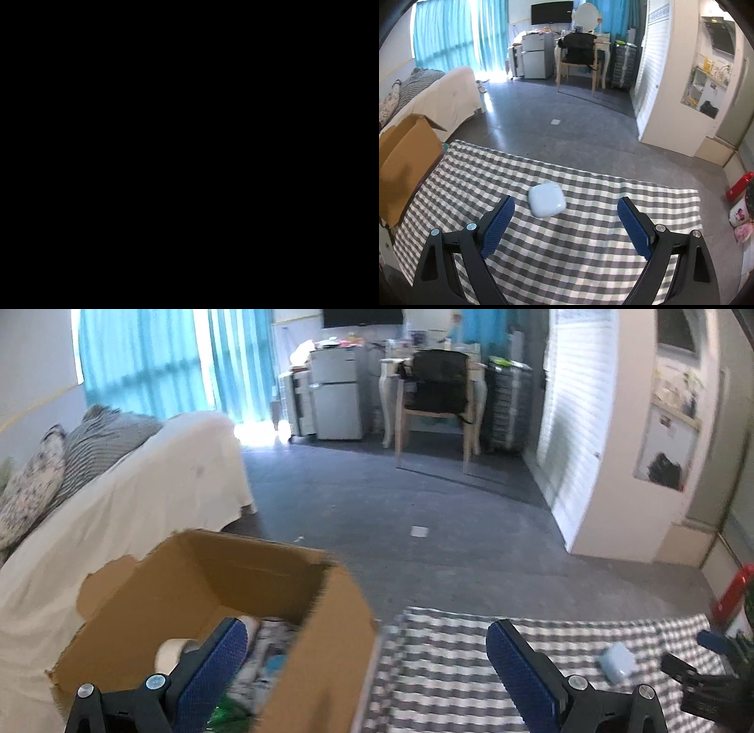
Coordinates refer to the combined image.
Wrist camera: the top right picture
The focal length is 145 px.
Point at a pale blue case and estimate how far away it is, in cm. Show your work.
Location: (547, 199)
Opposite edges: (529, 204), (563, 194)
Size in pixels = √((563 - 529)² + (204 - 194)²) = 35 px
Physical size ≈ 4.9 cm
Distance = focal length × physical size / size in pixels = 145 × 4.9 / 35 = 20.3 cm
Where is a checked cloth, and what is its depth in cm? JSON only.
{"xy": [590, 246], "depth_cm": 15.8}
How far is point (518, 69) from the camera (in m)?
2.019
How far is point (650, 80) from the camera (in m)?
0.937
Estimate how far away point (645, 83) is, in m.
1.084
